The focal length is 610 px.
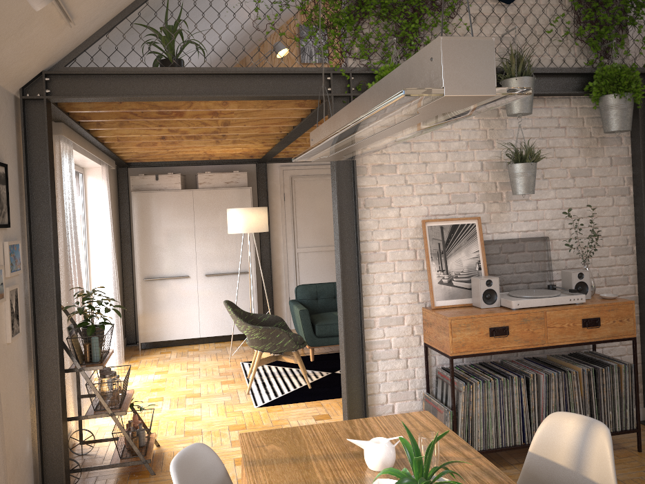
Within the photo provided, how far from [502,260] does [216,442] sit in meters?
2.40

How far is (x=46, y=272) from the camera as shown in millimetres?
3557

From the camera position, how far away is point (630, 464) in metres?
3.77

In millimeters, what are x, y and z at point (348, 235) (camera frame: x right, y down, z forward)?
(168, -45, 3922)

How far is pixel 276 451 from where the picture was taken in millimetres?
2262

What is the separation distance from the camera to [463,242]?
4061 millimetres

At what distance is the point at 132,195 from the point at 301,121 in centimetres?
334

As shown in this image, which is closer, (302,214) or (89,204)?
(89,204)

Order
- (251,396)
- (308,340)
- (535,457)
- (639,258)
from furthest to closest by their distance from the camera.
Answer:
1. (308,340)
2. (251,396)
3. (639,258)
4. (535,457)

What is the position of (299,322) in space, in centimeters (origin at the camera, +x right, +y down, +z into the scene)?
(-26, 88, 681)

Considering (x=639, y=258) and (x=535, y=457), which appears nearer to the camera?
(x=535, y=457)

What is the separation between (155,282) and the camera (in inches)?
305

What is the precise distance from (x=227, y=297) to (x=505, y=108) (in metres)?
4.90

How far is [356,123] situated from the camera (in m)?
1.47

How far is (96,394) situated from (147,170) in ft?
15.9

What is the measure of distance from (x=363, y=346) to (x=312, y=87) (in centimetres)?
168

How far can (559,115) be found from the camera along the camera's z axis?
4.25 metres

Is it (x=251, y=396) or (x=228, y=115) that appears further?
(x=251, y=396)

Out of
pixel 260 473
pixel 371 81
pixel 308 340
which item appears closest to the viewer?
pixel 260 473

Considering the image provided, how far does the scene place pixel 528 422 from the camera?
3781 millimetres

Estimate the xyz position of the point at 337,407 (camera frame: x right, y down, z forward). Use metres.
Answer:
(0.13, 1.37, 5.14)

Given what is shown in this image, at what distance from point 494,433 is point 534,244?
1.31m

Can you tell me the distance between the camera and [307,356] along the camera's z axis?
6.99 metres
